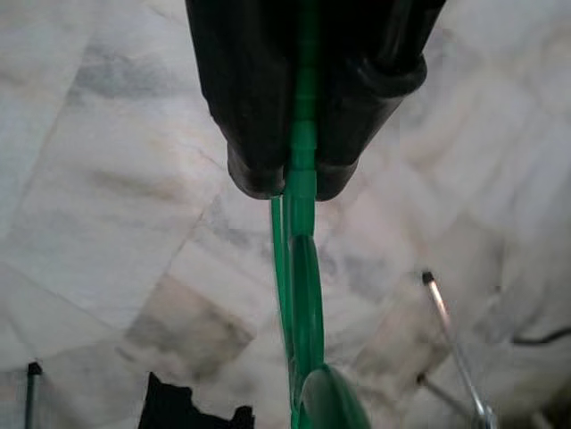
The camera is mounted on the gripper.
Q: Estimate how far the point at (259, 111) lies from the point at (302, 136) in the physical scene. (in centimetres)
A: 1.0
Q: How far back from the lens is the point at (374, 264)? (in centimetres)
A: 94.3
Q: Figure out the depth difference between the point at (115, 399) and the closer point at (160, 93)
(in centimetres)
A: 37.4
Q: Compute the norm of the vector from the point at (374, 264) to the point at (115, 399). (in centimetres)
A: 85.4
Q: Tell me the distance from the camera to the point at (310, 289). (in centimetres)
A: 7.5
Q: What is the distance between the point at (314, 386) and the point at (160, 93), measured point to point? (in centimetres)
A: 71.4
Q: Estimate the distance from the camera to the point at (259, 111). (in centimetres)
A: 6.2
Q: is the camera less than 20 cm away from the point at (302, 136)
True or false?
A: True.
